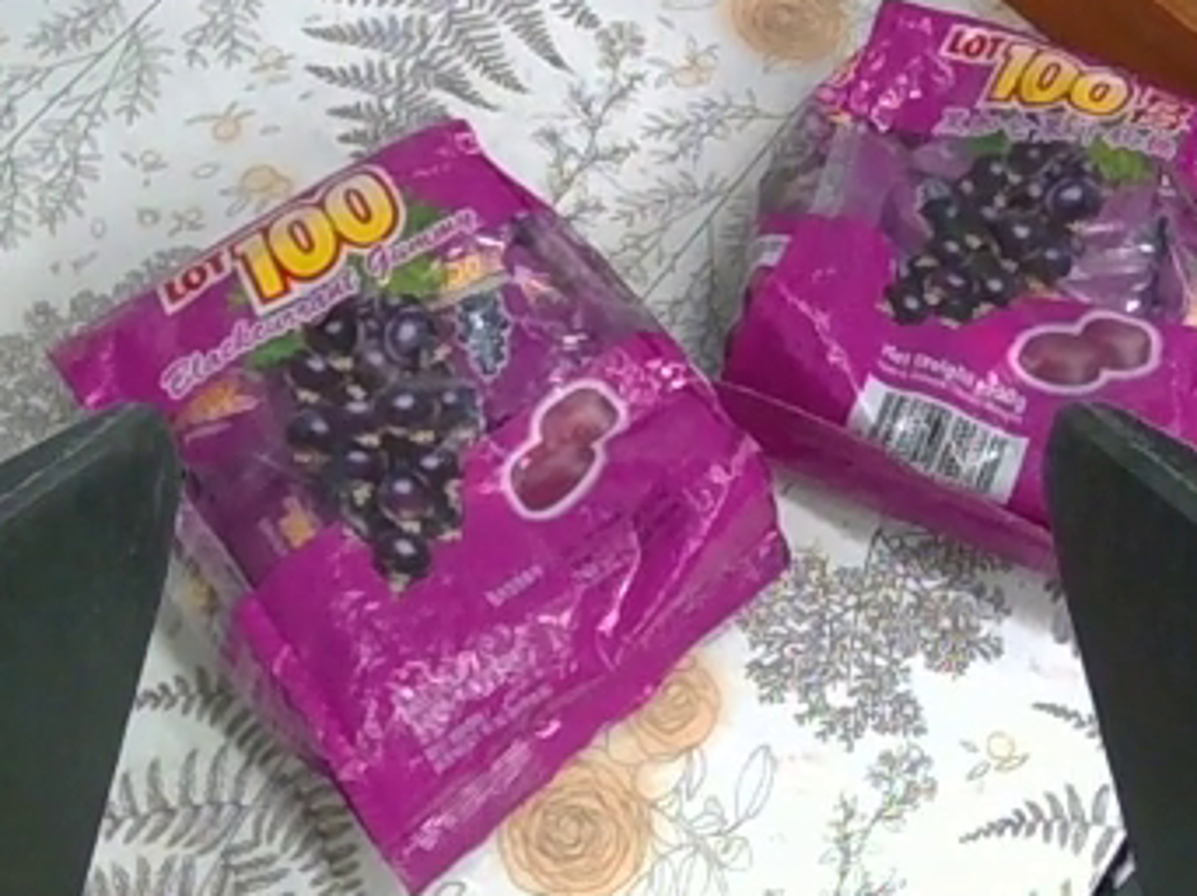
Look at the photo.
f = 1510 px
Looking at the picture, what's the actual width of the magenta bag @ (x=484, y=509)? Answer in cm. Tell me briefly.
The real-world width of the magenta bag @ (x=484, y=509) is close to 13 centimeters.
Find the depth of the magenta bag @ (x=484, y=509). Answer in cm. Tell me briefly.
The magenta bag @ (x=484, y=509) appears at a camera distance of 37 centimeters.
